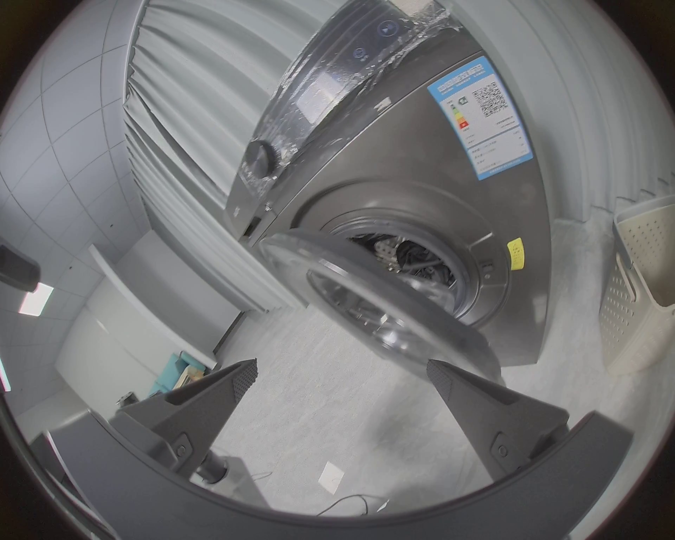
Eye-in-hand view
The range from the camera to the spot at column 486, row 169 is 14.3 centimeters.
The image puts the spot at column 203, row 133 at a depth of 79.1 centimeters.
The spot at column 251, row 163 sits 25.2 centimeters from the camera.
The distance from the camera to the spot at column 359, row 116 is 15.9 centimeters.
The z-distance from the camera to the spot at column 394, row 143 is 16.9 centimeters.
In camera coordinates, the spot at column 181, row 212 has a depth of 132.1 centimeters.
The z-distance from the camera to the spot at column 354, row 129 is 17.2 centimeters.
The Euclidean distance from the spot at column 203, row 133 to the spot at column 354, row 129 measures 124.1 centimeters.
